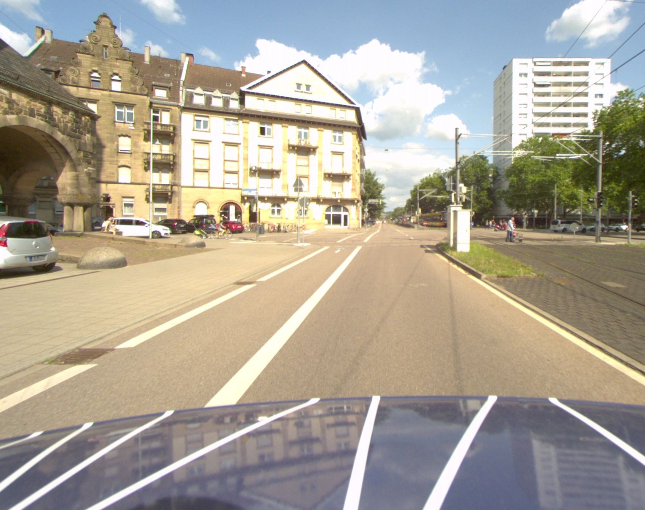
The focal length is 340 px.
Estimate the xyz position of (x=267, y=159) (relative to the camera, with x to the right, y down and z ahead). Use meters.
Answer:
(-6.98, -13.02, 47.57)

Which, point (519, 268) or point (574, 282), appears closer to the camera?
point (574, 282)

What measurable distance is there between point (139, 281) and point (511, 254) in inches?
548

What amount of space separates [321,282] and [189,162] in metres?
40.8

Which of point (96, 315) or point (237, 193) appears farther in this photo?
point (237, 193)

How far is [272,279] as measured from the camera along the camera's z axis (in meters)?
11.0

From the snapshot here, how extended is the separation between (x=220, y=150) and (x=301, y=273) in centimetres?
3882

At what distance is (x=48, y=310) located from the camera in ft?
25.2

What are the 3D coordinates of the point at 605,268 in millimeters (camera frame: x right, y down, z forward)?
(9250, 479, 9972)

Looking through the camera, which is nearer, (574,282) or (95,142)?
(574,282)

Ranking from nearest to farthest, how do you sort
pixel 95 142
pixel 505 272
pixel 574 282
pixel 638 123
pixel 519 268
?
pixel 574 282 < pixel 505 272 < pixel 519 268 < pixel 95 142 < pixel 638 123

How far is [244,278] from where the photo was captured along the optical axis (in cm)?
1124

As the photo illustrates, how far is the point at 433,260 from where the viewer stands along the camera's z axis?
1361 cm

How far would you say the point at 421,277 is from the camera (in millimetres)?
9938

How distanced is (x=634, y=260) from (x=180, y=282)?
16438mm

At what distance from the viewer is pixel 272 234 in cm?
3866

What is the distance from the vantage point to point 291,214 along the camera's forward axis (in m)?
48.9

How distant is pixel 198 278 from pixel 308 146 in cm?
3978

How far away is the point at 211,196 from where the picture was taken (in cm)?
4630

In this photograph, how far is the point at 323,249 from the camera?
20.2 metres

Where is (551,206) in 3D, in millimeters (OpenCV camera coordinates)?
(52150, -10808, 70091)

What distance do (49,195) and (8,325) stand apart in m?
43.5

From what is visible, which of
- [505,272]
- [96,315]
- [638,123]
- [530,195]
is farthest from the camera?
[530,195]
